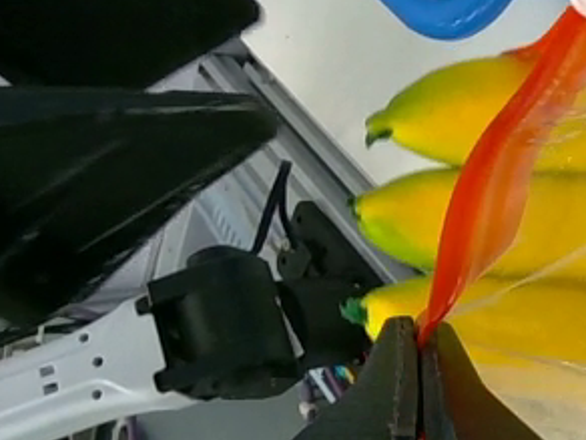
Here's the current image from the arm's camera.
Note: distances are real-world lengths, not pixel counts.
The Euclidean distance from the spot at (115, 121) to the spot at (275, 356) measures 29.4 centimetres.
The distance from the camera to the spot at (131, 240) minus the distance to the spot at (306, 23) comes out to -38.7 centimetres.
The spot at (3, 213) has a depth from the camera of 20.2 centimetres.
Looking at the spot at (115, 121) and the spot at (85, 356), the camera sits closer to the spot at (115, 121).
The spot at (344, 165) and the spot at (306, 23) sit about 11.7 centimetres from each other.
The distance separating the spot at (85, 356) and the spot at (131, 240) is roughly 26.3 centimetres.
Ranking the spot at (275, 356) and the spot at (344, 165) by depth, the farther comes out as the spot at (344, 165).
